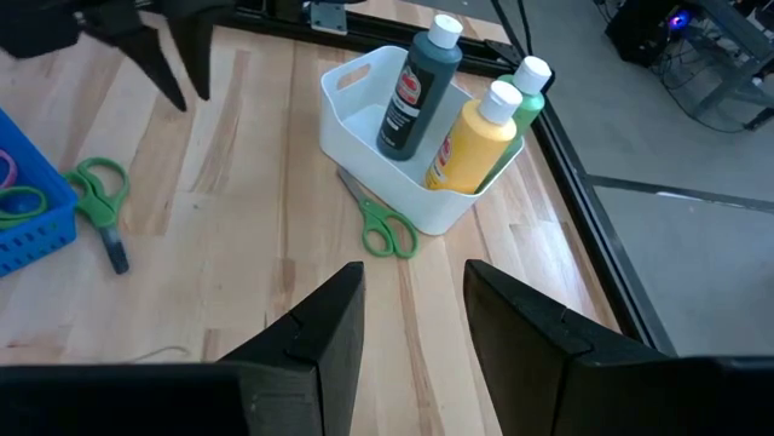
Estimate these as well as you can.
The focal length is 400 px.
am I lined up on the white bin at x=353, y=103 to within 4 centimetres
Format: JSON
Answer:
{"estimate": false}
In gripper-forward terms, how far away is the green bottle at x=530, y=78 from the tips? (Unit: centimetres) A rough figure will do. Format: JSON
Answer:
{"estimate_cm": 27}
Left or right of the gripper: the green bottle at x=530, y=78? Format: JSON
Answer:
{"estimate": "right"}
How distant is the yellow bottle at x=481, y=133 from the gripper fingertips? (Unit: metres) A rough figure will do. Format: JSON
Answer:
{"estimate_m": 0.23}
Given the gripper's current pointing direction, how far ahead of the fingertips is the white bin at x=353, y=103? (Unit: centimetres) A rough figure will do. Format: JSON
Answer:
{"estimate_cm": 39}
